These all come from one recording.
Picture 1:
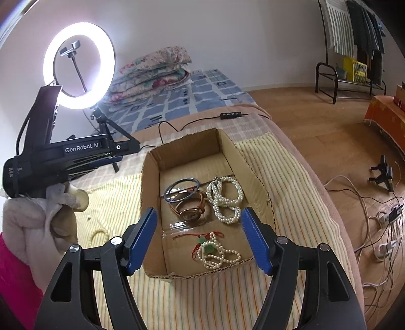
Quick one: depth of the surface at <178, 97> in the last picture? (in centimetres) 83.1 centimeters.
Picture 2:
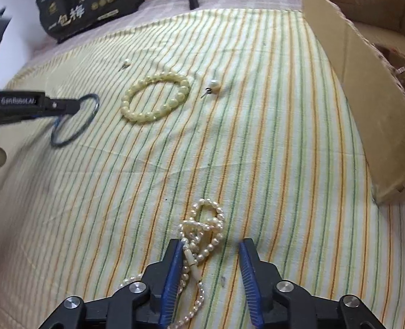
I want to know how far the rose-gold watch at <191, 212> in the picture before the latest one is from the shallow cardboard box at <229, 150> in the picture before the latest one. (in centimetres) 13.8 centimeters.
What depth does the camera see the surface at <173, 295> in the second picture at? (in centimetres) 7.7 centimeters.
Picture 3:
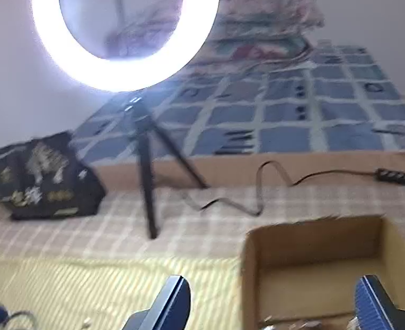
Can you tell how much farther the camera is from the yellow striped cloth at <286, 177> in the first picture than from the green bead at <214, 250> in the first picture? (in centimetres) 5.9 centimeters.
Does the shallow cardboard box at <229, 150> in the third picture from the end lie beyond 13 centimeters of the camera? Yes.
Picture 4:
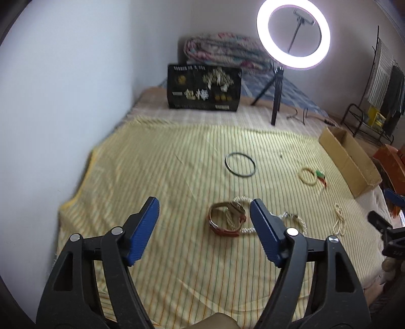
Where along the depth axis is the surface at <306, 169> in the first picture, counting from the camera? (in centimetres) 28.0 centimeters.
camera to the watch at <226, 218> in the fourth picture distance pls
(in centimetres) 23.9 centimeters.
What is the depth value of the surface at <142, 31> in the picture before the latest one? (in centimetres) 37.7 centimeters.
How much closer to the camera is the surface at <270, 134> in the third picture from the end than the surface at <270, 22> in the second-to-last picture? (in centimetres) 86.5 centimeters.
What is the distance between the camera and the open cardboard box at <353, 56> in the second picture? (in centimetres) 10.8 centimeters.
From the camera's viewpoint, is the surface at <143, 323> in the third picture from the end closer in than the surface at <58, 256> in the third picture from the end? Yes.
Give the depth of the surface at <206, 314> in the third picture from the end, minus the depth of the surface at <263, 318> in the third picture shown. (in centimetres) -21.6 centimeters.
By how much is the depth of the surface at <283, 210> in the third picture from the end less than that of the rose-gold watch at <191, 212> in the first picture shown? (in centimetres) 12.3 centimeters.
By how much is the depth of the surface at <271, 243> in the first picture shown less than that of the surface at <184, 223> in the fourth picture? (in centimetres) 15.8 centimeters.
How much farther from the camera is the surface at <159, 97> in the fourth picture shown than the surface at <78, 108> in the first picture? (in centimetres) 20.8 centimeters.
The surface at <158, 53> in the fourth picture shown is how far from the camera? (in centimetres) 60.9 centimeters.
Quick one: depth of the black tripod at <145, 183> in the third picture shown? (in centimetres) 47.9 centimeters.
